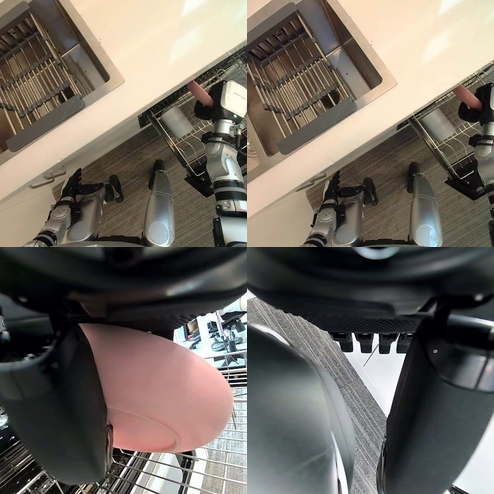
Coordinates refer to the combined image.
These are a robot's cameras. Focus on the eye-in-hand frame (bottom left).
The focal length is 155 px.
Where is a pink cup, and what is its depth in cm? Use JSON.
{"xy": [165, 401], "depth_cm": 8.9}
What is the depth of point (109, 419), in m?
0.11
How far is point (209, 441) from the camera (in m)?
0.12
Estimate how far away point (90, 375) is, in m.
0.07
